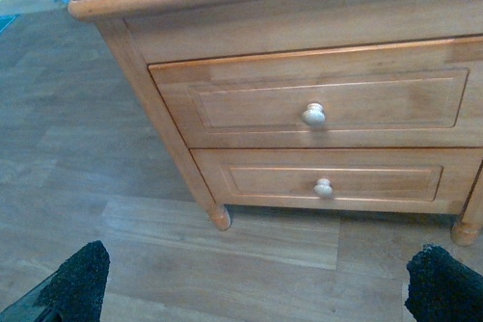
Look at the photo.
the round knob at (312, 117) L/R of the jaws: Right.
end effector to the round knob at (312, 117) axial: 12.7 inches.
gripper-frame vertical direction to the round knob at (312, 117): Down.
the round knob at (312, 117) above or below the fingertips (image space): Above.
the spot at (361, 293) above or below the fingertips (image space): Below.
